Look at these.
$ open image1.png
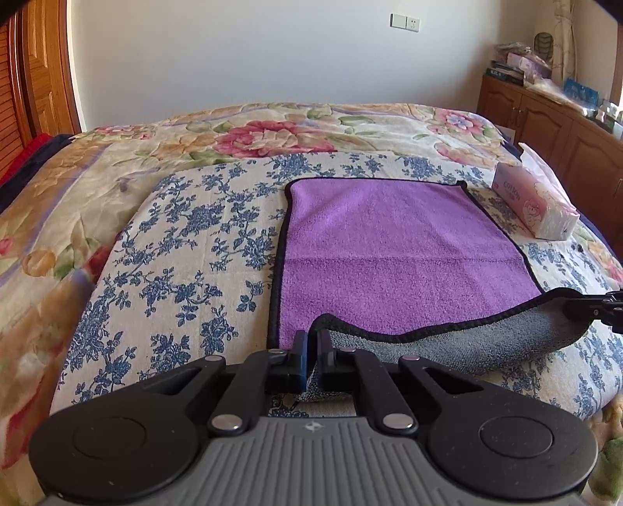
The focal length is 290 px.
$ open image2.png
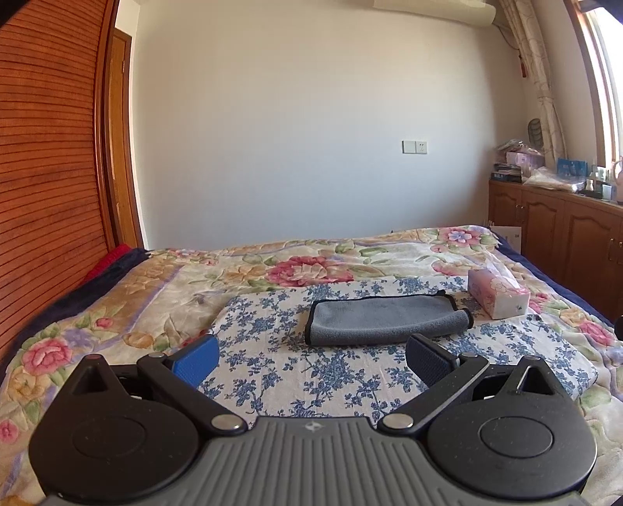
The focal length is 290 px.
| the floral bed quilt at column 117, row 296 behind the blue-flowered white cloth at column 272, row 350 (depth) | 19 centimeters. |
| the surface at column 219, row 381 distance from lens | 40 centimeters. |
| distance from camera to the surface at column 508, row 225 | 160 centimeters. |
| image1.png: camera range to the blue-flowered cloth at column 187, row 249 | 29 centimeters. |
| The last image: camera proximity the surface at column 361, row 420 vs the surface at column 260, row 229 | The surface at column 361, row 420. |
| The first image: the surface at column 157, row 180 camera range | 45 centimeters. |
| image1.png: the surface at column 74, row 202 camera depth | 38 centimeters. |
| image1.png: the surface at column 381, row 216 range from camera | 34 centimeters. |
